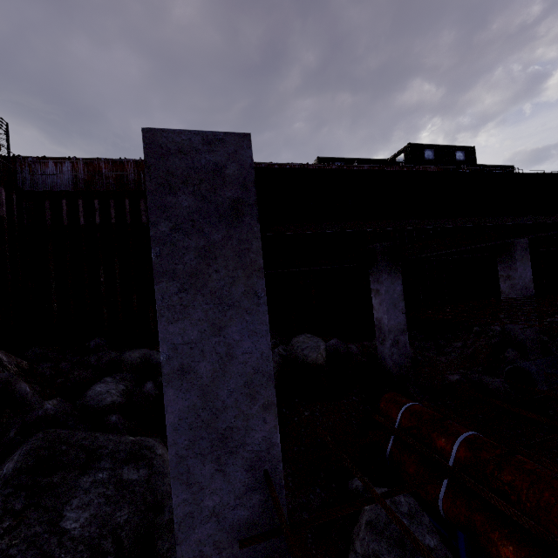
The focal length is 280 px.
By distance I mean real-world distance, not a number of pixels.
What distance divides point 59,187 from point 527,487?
1641cm

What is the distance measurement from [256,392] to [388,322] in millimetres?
6779

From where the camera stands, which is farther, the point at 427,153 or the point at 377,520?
the point at 427,153

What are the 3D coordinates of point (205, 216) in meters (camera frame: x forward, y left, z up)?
(1.59, 0.42, 0.35)

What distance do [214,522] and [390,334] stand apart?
6.97 metres

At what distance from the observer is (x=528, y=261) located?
9102 millimetres

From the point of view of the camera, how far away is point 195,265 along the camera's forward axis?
156 cm

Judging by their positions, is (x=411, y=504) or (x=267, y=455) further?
(x=411, y=504)

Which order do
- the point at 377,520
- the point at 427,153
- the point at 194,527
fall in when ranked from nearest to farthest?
the point at 194,527 < the point at 377,520 < the point at 427,153

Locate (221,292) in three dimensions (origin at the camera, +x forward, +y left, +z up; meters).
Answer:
(1.59, 0.33, -0.08)

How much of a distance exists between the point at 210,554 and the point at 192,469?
0.47 m

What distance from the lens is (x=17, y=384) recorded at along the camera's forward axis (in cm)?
568

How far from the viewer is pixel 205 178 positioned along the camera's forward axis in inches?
62.9

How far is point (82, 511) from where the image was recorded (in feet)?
11.8

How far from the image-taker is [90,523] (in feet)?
11.6

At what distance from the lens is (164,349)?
1.49 m

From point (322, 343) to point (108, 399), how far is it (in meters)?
5.46

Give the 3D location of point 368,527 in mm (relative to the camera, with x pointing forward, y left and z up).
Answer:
(3672, -1176, -3276)

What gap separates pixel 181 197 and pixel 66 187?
1396cm

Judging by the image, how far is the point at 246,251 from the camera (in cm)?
164

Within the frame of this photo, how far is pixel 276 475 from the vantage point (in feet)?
5.29

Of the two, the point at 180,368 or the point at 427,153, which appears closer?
the point at 180,368

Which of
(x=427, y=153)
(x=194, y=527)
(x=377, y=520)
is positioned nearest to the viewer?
(x=194, y=527)
